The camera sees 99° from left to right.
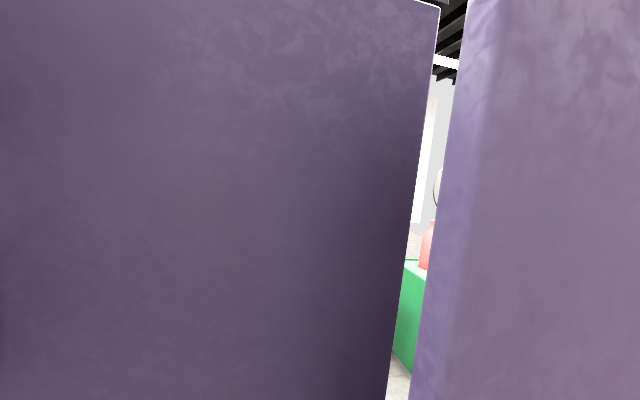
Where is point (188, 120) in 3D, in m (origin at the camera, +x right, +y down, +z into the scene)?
(-0.295, -0.178, 0.612)

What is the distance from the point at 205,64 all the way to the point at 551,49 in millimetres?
612

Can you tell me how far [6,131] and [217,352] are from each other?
648 mm

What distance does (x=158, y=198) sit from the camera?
61.6 cm

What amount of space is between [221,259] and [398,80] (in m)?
0.65

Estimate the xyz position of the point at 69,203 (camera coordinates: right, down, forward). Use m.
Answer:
(-0.525, 0.007, 0.573)

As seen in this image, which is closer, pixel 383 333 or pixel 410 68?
pixel 410 68

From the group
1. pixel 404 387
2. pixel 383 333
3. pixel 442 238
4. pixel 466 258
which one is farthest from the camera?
pixel 404 387

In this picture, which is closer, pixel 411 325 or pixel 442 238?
pixel 442 238

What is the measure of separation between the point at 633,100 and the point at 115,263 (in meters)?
0.87

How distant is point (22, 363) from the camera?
23.08 inches

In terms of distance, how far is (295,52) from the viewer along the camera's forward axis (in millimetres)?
655

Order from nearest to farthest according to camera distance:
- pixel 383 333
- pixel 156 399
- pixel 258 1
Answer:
pixel 258 1 → pixel 156 399 → pixel 383 333

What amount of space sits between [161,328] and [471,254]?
0.71 meters

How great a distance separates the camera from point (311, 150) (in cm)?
69.4

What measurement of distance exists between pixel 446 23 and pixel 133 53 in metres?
5.25

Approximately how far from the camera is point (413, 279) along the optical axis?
201.4 cm

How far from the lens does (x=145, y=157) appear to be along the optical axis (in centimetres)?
59.9

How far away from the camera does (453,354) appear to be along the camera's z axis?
9.67 inches

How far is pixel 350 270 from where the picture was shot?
76.5 centimetres

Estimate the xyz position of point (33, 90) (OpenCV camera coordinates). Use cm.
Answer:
(-56.1, -21.4, 53.5)

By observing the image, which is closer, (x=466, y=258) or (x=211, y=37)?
(x=466, y=258)

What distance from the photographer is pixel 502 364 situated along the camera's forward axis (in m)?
0.26
